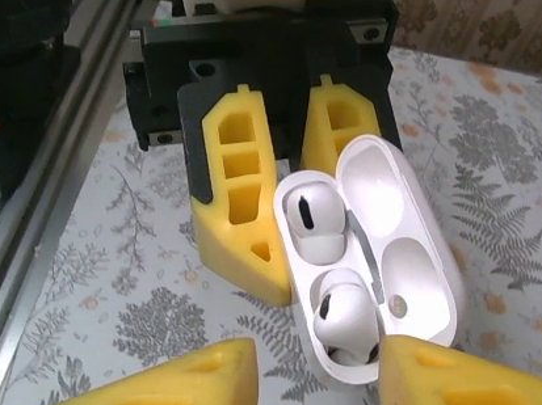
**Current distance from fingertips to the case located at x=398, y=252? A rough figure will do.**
4 cm

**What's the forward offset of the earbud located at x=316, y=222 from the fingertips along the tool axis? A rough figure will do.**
5 cm

